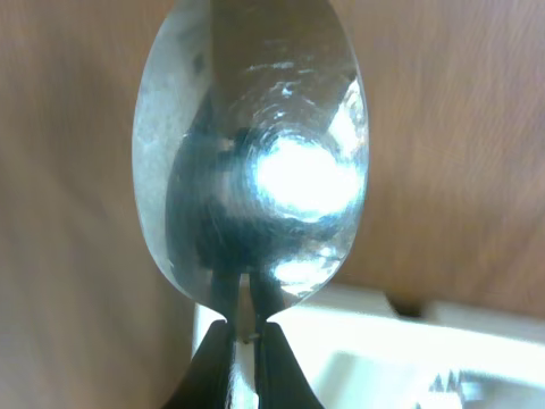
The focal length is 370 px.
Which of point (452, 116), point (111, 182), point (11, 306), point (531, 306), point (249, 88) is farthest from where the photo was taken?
point (11, 306)

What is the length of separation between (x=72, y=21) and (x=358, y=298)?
0.21 meters

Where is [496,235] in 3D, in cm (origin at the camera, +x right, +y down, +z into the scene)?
(11.8, 1.6, 20.3)

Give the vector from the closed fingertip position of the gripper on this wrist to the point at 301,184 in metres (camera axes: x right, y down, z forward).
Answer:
(0.014, -0.038, -0.020)

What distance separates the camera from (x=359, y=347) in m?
0.18

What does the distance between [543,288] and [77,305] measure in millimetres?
298

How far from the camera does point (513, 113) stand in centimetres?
16.9

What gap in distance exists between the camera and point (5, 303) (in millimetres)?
263

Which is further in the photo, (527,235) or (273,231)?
(527,235)

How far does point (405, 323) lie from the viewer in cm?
17.8

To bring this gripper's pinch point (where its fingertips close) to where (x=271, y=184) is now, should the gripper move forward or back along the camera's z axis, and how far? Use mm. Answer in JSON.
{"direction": "back", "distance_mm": 21}

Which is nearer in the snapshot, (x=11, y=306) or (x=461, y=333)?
(x=461, y=333)

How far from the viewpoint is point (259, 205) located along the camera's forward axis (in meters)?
0.07

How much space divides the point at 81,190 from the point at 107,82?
68 mm

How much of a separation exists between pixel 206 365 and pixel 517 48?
0.555 ft

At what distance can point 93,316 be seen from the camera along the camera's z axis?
26.2cm

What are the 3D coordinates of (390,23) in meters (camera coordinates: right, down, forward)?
(0.047, -0.074, 0.152)

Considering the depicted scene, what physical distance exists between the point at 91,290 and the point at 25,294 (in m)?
0.06

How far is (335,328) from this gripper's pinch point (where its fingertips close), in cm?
9.5

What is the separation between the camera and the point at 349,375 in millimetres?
261

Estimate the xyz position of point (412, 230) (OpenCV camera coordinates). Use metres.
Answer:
(0.075, 0.014, 0.205)

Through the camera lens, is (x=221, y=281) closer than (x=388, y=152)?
Yes

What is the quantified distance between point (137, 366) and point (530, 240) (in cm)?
28.3

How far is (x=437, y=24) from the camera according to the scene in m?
0.15

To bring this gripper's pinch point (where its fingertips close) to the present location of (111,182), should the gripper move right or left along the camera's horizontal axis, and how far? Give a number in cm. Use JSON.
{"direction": "left", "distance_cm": 8.3}

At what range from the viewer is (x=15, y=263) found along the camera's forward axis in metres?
0.24

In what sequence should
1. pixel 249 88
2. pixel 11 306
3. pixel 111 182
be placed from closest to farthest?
1. pixel 249 88
2. pixel 111 182
3. pixel 11 306
